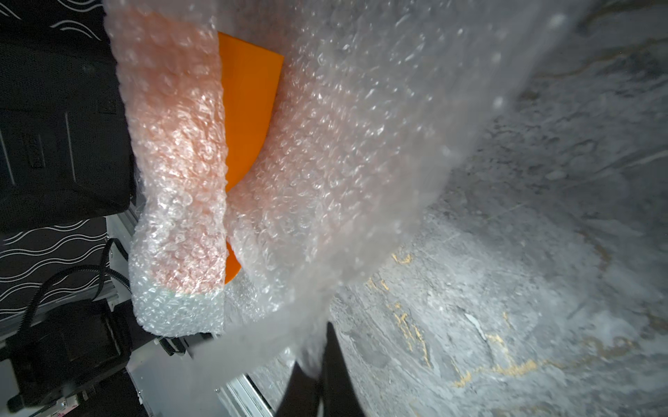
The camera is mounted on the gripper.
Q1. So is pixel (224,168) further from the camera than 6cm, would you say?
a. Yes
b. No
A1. a. Yes

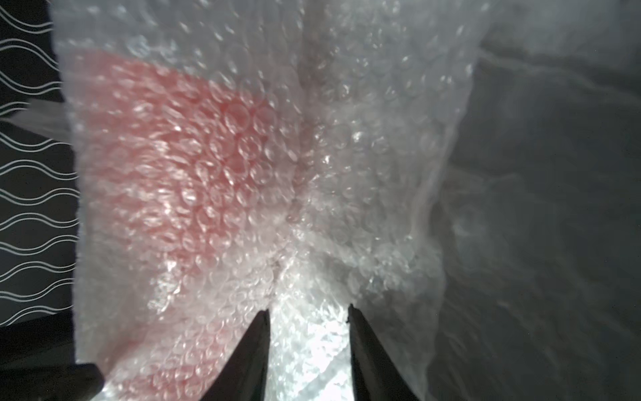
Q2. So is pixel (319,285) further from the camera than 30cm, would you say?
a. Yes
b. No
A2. b. No

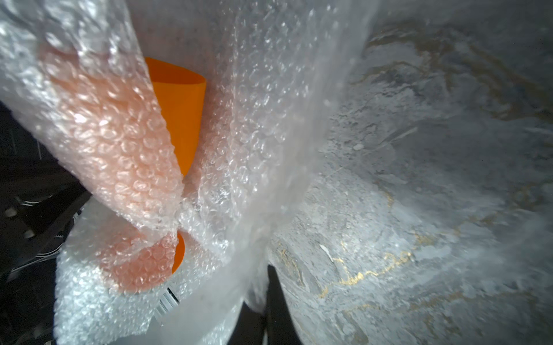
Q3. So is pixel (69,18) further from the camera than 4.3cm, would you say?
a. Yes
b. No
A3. a. Yes

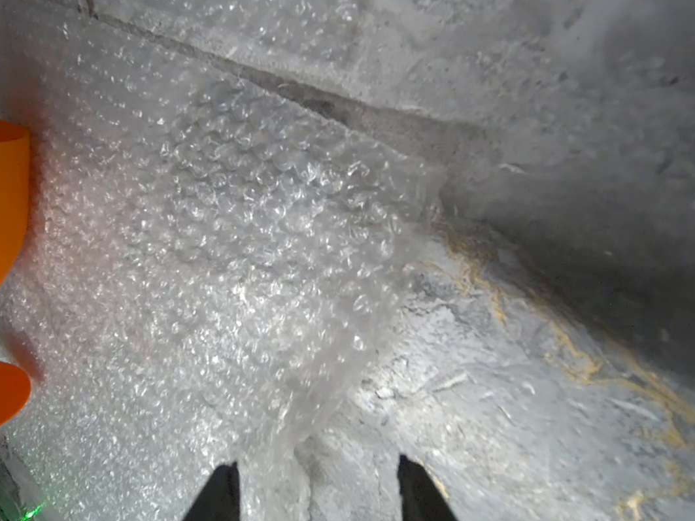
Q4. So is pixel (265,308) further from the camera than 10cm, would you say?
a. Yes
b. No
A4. a. Yes

